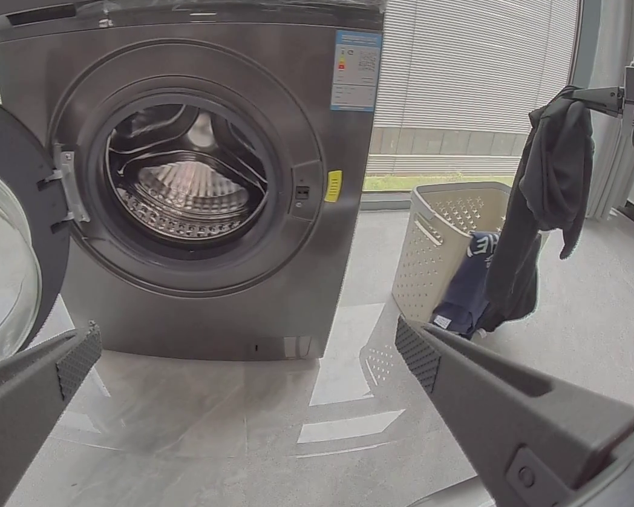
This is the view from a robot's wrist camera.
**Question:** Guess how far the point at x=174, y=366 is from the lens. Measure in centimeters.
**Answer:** 69.3 centimeters

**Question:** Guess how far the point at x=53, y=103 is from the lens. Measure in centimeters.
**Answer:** 30.9 centimeters

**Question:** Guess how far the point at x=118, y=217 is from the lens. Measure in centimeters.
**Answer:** 48.3 centimeters

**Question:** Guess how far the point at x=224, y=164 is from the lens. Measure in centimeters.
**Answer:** 70.9 centimeters

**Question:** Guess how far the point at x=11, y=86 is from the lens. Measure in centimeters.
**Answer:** 27.1 centimeters

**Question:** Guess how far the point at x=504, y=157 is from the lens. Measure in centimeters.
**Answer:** 150.5 centimeters

